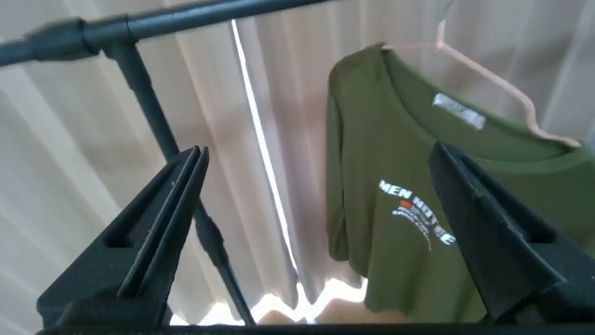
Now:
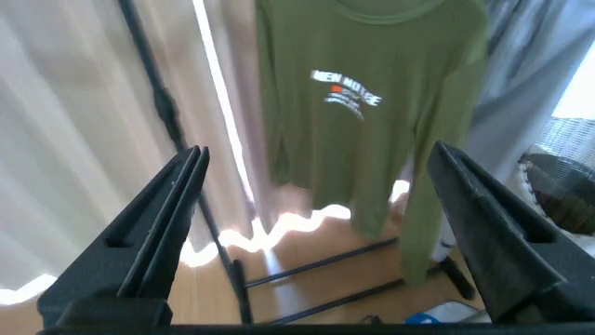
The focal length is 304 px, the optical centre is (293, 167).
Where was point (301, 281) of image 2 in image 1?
out of view
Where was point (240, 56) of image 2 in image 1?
[291, 137]
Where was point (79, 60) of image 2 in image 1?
[128, 145]
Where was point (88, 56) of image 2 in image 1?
[137, 142]
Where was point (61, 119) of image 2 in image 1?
[110, 197]
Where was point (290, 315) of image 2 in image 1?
out of view
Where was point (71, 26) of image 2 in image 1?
[122, 116]
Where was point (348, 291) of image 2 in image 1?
out of view
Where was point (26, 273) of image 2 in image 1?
hidden
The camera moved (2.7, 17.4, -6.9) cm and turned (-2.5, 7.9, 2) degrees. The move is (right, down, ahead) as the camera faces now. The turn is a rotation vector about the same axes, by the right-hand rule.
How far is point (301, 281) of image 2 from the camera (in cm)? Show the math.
Same point in image 1: out of view, so can't triangulate
Depth ≈ 104.8 cm
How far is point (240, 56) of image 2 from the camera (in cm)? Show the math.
Same point in image 1: (291, 137)
Lens distortion: small
Without the rotation = (291, 137) rotated by (2.5, -7.9, -2) degrees = (247, 124)
Parallax in y = 124 - 56 = 68 px
Pixels from centre = 124 - 167 = -43 px
Depth = (focal length * move down - pixels from centre * move ahead) / parallax = (304 * 17.4 - (-43) * (-6.9)) / 68 = (5289.6 - 296.7) / 68 = 4992.9 / 68 = 73.4 cm
